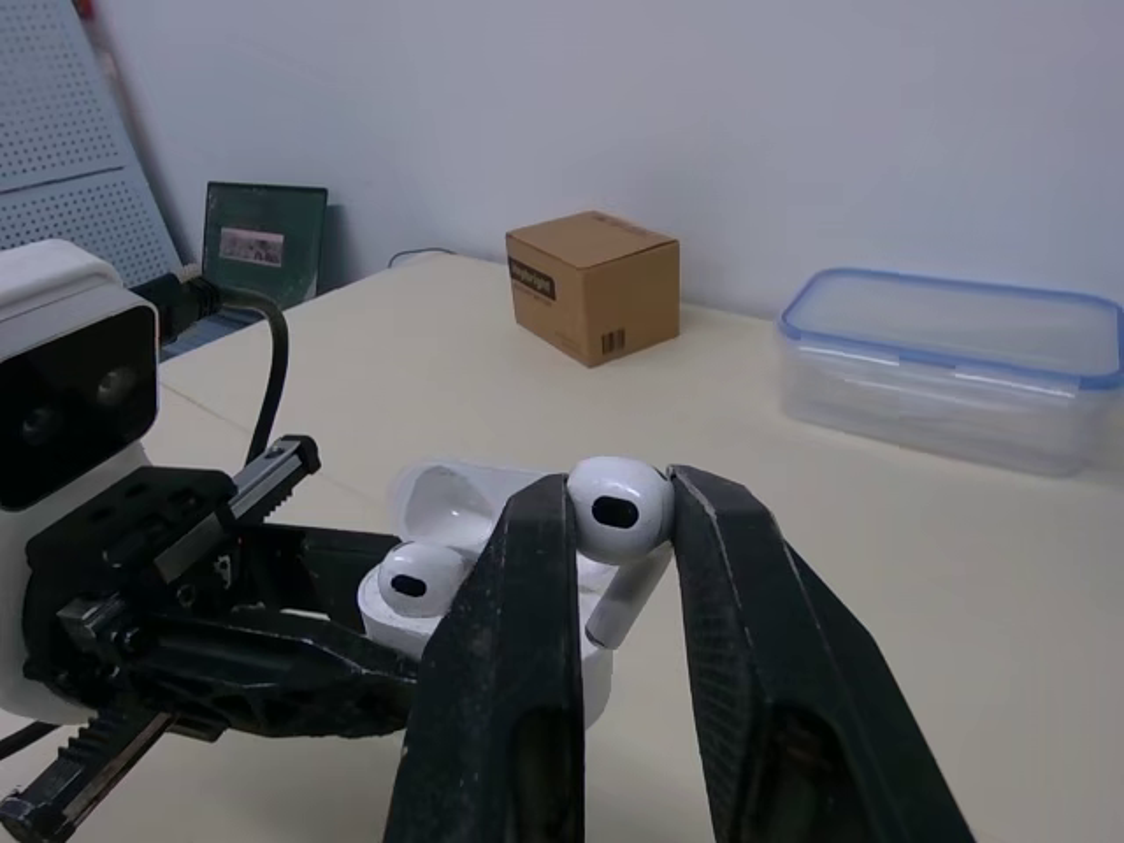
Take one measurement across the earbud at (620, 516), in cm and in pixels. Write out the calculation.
Real span ≈ 1.5 cm
Endpoints: (620, 459), (620, 562)
Apparent span = 562 − 459 = 103 px
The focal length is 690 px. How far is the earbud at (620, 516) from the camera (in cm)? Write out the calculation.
Depth = focal length × real span / apparent span = 690 × 1.5 / 103 = 10.0 cm
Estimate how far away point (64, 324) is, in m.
0.132
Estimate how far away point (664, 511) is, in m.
0.094
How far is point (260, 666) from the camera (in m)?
0.121
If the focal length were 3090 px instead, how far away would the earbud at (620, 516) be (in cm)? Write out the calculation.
Depth = focal length × real span / apparent span = 3090 × 1.5 / 103 = 45.0 cm
